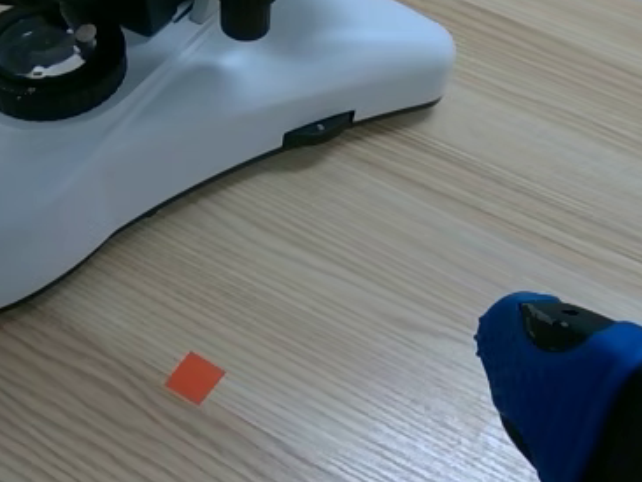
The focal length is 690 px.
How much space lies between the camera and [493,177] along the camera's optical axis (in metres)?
0.381

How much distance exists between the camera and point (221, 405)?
11.38 inches

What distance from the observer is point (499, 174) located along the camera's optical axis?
383 millimetres

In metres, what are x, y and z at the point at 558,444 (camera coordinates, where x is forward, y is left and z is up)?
(0.097, -0.034, -0.029)

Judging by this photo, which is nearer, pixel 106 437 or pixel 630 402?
pixel 630 402

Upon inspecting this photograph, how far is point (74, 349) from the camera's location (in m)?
0.296

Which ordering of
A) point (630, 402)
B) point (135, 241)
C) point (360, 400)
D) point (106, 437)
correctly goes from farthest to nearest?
point (135, 241)
point (360, 400)
point (106, 437)
point (630, 402)

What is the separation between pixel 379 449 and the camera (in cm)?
28.6

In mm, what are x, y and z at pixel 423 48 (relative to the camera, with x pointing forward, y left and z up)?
(370, -52, 99)

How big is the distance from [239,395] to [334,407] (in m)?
0.041

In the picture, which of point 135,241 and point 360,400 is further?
point 135,241

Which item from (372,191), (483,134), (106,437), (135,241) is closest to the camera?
(106,437)

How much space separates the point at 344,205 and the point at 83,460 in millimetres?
178

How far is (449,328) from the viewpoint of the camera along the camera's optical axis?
0.324 meters

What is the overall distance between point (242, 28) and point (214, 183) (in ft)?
0.292

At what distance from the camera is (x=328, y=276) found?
333 millimetres

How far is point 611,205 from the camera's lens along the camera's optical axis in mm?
379

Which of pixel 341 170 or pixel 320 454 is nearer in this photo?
pixel 320 454

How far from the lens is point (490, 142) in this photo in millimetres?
396

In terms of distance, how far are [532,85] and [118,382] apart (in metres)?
0.297

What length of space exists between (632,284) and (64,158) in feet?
0.900

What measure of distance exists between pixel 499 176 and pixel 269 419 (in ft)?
0.613

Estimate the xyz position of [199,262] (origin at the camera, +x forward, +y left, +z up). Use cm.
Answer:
(33.0, 5.9, -1.0)
